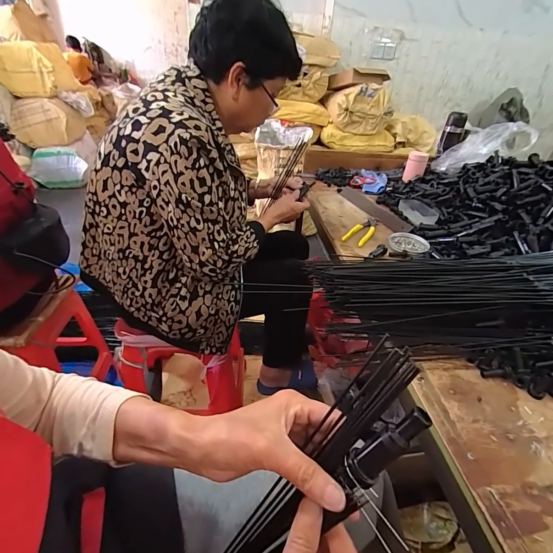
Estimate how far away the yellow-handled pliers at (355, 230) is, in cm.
82.8
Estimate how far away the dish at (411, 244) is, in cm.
77.6
